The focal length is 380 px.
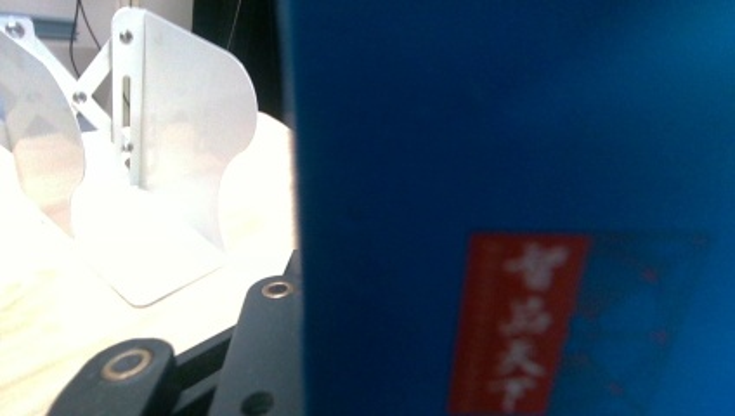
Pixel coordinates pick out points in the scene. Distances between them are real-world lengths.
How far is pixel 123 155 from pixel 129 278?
129mm

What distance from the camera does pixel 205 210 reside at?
0.338 meters

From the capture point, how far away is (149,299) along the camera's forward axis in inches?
11.06

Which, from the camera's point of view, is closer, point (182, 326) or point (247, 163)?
point (182, 326)

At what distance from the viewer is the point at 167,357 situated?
0.217 ft

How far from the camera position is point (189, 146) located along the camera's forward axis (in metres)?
0.322

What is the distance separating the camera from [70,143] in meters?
0.230

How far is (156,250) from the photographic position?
12.63 inches

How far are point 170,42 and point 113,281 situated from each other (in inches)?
7.52

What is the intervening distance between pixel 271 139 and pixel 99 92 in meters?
0.273

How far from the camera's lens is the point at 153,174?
0.361 metres

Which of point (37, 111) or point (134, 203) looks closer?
point (37, 111)

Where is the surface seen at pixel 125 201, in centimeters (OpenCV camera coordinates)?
(-23.1, -0.6, 35.6)

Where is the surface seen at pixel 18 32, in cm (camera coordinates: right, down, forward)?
(-23.0, -11.5, 24.5)

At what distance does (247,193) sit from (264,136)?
6.44 inches

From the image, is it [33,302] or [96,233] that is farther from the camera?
[96,233]

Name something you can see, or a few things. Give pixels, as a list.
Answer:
- book [520, 174]

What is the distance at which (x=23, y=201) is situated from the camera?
317 mm
